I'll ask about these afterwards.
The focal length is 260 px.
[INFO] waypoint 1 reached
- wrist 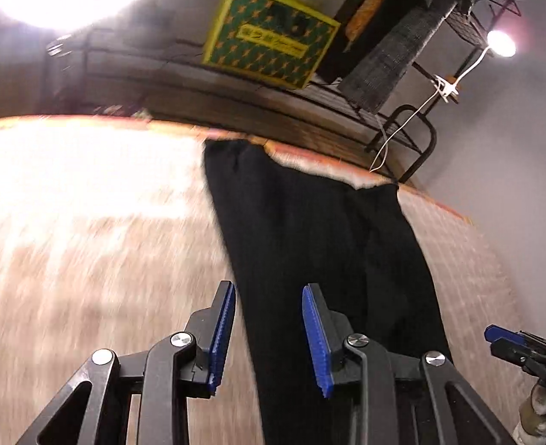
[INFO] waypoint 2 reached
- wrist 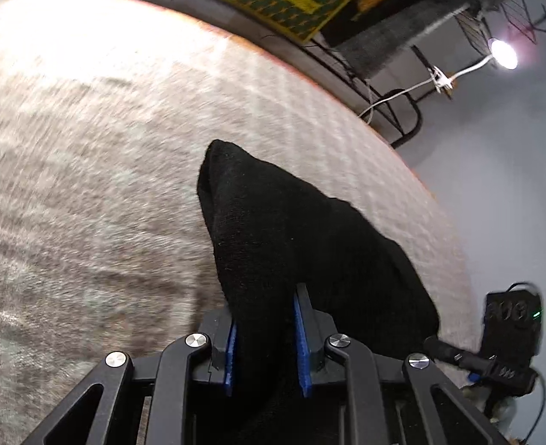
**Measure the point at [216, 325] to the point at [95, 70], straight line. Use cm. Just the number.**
23.9

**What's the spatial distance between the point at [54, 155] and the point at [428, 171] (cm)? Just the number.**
170.3

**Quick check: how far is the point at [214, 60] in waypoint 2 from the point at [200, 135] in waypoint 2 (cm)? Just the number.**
13.6

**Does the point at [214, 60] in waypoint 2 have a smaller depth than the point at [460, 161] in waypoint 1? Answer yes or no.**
yes

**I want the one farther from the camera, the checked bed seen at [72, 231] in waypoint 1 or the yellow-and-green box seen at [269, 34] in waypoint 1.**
yellow-and-green box

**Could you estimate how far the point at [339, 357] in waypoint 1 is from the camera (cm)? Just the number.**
7.5

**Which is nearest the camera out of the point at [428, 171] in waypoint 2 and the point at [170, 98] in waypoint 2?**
point at [170, 98] in waypoint 2

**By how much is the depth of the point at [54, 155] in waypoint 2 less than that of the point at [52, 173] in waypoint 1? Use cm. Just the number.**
4.7

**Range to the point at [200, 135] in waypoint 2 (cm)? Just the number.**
21.8

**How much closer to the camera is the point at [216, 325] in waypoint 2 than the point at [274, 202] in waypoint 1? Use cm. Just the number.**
15.7

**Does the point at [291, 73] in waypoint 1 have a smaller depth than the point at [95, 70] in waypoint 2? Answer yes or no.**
no

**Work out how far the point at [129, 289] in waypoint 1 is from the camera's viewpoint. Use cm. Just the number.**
16.0

